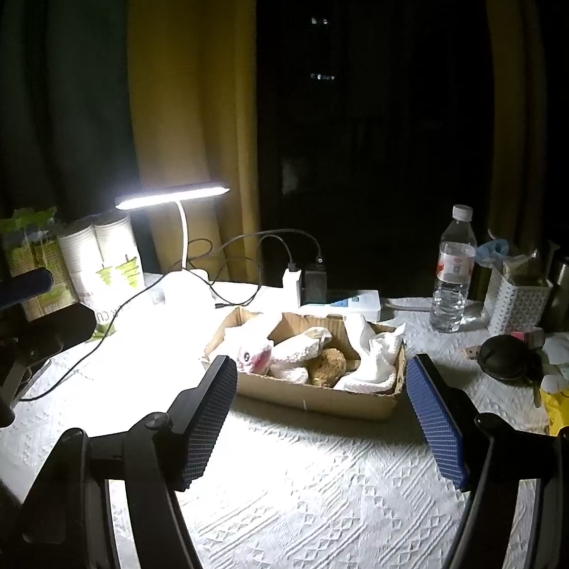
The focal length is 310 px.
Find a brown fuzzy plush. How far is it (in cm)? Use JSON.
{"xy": [327, 368], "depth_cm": 40.6}
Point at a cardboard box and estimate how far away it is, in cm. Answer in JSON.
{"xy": [307, 398], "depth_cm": 37.2}
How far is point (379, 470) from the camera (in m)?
0.310
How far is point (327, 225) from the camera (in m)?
0.846
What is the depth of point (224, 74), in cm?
53.9
